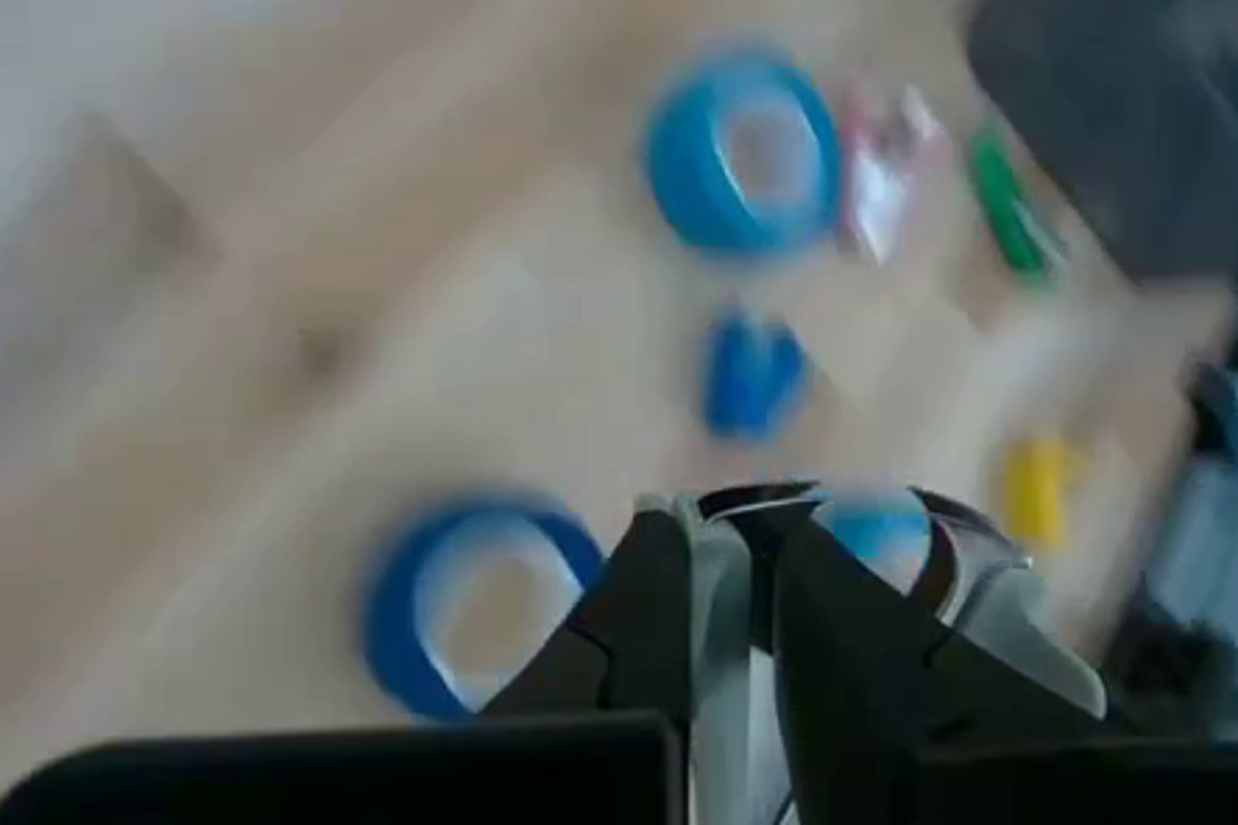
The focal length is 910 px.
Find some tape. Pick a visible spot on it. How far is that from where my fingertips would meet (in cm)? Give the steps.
Where the fingertips would meet: pixel (744, 556), depth ≈ 11.0 cm
Tape: pixel (745, 149), depth ≈ 28.4 cm
Forward = object depth − fingertip depth = 28.4 − 11.0 = 17.4 cm
Right of the fingertips ≈ 1.6 cm
Down from the fingertips ≈ -9.8 cm
Straight-line distance = √(forward² + right² + down²) = √(17.4² + 1.6² + (-9.8)²) = 20.0 cm
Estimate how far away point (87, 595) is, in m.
0.196
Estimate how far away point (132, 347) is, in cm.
20.3
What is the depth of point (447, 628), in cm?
21.9
